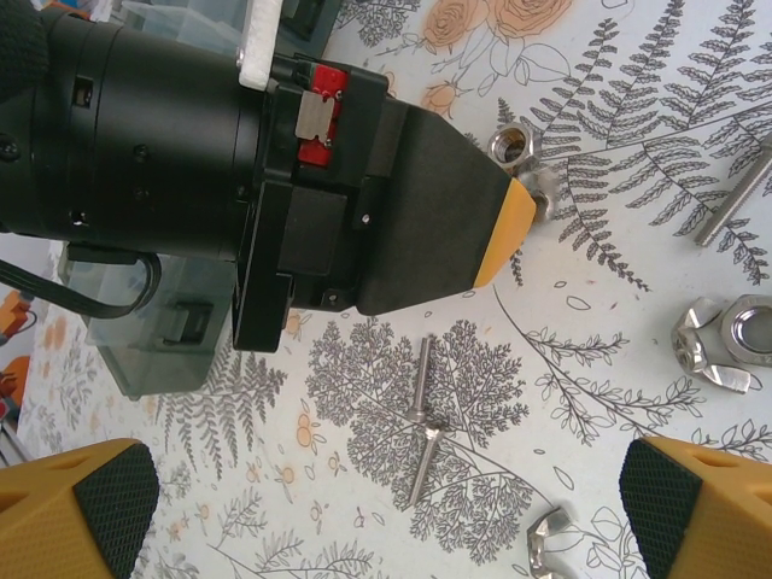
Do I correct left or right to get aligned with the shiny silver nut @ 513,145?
Right.
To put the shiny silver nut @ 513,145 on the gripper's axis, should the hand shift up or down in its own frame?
Up.
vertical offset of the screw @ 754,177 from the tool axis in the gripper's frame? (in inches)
Up by 1.6 inches.
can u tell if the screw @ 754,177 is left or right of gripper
Right.
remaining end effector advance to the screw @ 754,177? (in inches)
2.5 inches.
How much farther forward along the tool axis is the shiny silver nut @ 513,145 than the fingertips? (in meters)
0.123 meters.
